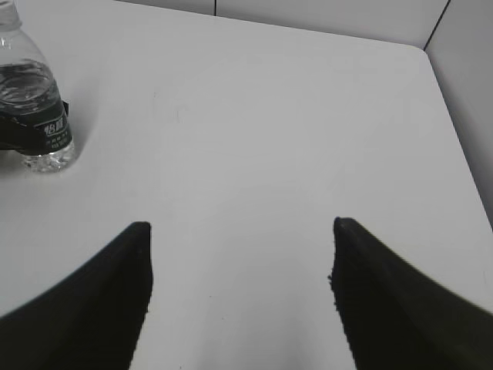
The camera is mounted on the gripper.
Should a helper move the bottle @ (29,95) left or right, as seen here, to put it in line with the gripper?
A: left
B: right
B
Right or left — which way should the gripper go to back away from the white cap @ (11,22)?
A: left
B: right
B
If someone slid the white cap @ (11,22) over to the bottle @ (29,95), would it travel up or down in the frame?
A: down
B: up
A
